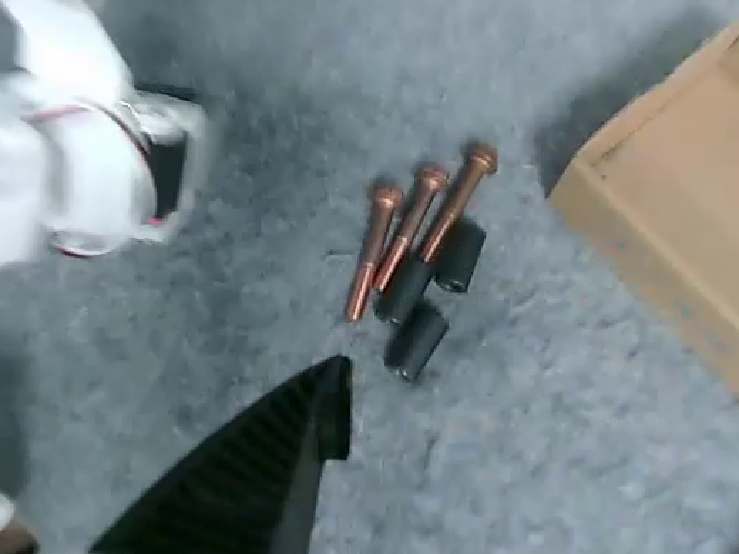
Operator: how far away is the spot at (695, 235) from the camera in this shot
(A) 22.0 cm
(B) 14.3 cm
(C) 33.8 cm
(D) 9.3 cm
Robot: (C) 33.8 cm
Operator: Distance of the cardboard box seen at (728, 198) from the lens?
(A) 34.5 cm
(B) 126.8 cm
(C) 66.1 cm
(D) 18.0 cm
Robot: (A) 34.5 cm
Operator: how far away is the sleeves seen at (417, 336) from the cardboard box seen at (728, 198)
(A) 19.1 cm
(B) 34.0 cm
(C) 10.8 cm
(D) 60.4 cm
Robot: (A) 19.1 cm
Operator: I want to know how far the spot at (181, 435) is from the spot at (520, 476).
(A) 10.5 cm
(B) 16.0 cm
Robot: (B) 16.0 cm
